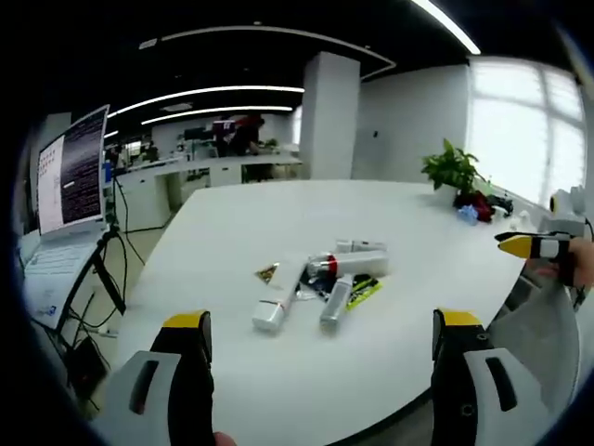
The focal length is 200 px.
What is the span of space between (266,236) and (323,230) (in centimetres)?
16.1

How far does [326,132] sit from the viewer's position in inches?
104.04

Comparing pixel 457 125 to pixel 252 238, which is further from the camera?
pixel 457 125

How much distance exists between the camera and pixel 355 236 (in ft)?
1.795

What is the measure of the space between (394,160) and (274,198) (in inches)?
102.61

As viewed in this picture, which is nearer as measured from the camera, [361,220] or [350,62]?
[361,220]

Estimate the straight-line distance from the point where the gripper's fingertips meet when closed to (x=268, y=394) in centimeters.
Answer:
15.4

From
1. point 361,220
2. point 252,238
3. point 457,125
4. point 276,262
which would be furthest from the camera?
point 457,125

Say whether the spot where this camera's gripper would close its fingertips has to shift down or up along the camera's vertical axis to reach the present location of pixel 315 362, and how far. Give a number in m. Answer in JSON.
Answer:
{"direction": "down", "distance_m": 0.120}

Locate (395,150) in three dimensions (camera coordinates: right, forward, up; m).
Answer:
(1.244, 2.748, 1.226)

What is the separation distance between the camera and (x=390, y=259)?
44.3 centimetres

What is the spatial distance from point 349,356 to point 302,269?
7.07 inches

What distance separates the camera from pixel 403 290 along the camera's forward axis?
0.343 meters

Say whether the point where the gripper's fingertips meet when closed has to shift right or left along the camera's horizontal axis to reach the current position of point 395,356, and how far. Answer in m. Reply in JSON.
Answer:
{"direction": "right", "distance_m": 0.112}

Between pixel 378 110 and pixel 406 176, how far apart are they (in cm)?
135.0

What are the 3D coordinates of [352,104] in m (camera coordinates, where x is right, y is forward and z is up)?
(0.544, 2.550, 1.907)

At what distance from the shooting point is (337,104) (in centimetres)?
247.6

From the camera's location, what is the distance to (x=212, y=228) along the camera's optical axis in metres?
0.538

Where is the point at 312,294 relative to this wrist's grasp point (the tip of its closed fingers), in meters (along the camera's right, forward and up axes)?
(-0.005, 0.204, -0.062)

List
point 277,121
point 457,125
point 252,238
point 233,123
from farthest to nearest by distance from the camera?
point 277,121
point 233,123
point 457,125
point 252,238

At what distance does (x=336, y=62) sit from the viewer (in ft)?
6.971

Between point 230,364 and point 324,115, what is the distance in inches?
115.95

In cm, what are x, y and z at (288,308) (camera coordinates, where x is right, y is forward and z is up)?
(-4.6, 29.6, -12.8)

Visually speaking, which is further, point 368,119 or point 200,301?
point 368,119

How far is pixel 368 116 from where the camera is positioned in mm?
3120

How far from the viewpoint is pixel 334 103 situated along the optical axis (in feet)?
8.063

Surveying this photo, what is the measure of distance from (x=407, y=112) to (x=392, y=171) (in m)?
1.006
